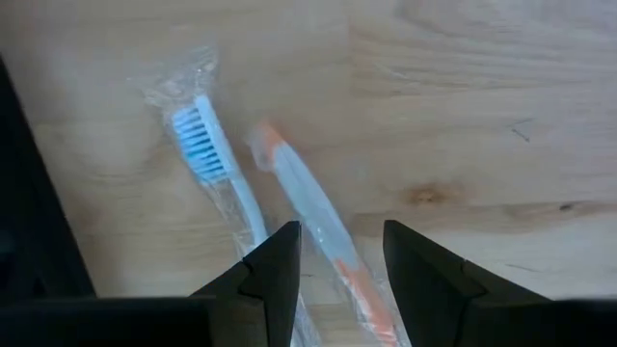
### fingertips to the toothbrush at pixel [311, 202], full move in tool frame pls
0.4 inches left / 0.0 inches up / 0.9 inches forward

